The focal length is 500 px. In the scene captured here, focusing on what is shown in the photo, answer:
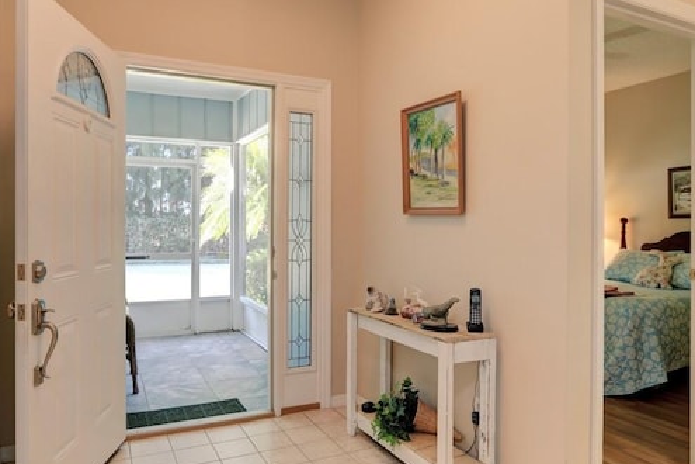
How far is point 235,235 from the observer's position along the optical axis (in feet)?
19.6

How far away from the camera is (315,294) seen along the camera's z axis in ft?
11.3

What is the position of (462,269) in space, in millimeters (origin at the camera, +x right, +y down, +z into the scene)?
(586, 190, 2584)

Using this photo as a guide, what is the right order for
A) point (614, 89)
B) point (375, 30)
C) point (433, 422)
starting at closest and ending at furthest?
point (433, 422) → point (375, 30) → point (614, 89)

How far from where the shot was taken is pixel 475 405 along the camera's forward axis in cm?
249

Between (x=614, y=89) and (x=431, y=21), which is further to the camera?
(x=614, y=89)

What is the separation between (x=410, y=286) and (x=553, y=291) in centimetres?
103

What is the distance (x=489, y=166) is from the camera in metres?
2.42

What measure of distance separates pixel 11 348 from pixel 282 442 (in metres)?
1.56

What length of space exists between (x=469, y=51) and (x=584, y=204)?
3.24 feet

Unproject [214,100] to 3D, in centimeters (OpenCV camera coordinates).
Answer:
(-158, -155, 584)

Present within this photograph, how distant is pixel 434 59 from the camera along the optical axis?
2.78 meters

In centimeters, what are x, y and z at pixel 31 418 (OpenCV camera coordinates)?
(-123, 72, 189)

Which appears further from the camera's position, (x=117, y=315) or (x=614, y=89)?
(x=614, y=89)

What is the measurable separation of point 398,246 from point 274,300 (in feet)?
2.94

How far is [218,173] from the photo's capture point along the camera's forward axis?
595 cm

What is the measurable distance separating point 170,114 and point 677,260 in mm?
5299

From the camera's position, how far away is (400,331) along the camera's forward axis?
2.59 m

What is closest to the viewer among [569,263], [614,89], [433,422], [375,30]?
[569,263]

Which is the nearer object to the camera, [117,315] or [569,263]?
[569,263]

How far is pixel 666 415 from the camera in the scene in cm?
343

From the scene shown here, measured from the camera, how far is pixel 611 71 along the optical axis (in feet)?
16.7

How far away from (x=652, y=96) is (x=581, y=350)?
173 inches
